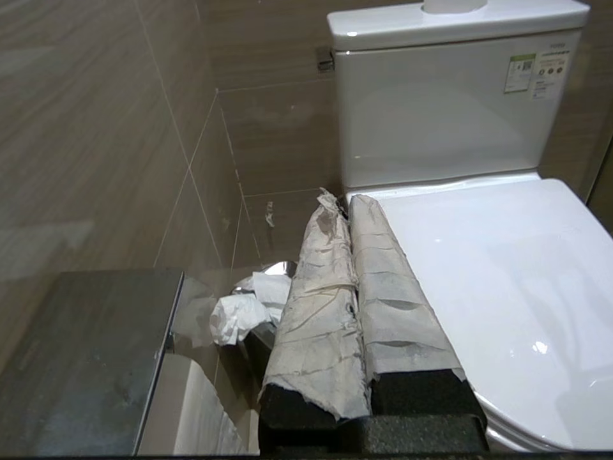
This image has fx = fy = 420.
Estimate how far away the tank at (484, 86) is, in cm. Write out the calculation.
True size ≈ 41.1 cm
Endpoints: (338, 100), (566, 79)
Size in the image = √((566 − 338)² + (100 − 79)²) = 229 px
Depth = focal length × true size ÷ size in the image = 420 × 41.1 ÷ 229 = 75.4 cm
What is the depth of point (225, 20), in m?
0.876
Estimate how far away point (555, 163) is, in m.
1.130
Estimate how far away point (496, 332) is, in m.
0.549
